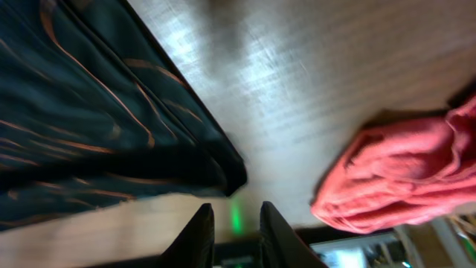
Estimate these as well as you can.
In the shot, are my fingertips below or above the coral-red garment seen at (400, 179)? Below.
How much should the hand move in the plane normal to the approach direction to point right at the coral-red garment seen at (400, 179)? Right 4.3 inches, then down 0.9 inches.
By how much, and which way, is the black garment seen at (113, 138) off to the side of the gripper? Left 2.6 inches.
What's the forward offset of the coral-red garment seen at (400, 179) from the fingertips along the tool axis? About 2.5 inches.
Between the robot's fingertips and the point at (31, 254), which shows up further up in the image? The robot's fingertips.
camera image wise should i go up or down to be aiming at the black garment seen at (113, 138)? Up.
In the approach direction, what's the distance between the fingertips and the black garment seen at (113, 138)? About 1.7 inches.
